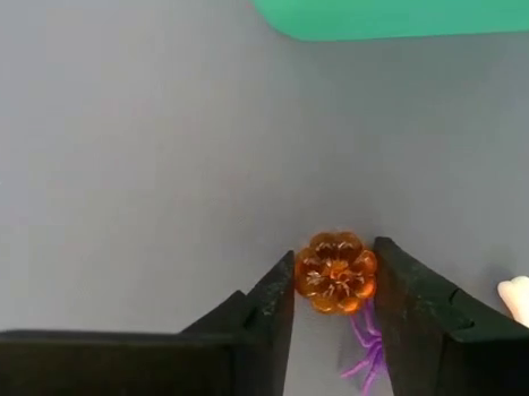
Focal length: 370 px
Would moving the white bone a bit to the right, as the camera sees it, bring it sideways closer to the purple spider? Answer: no
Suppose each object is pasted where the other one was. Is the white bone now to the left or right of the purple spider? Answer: left
